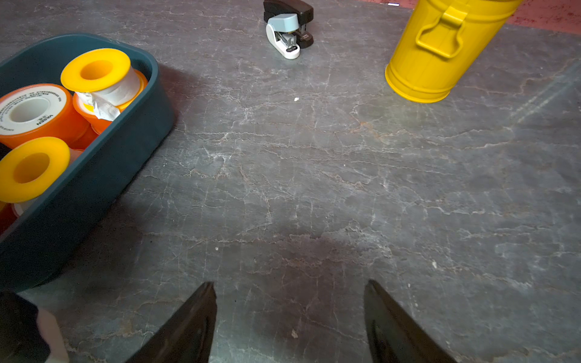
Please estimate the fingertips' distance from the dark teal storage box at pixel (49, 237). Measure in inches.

7.7 inches

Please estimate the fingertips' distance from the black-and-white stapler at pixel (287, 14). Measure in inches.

13.3 inches

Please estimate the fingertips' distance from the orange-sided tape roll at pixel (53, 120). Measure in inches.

10.4 inches

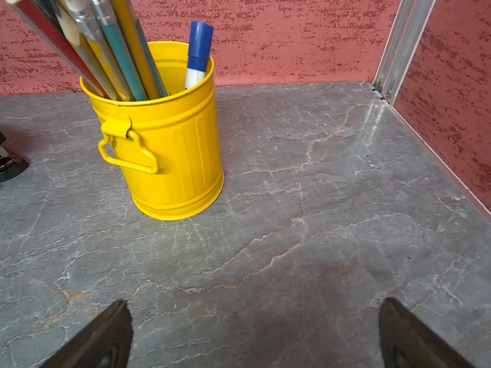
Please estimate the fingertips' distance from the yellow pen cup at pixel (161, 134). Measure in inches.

4.7 inches

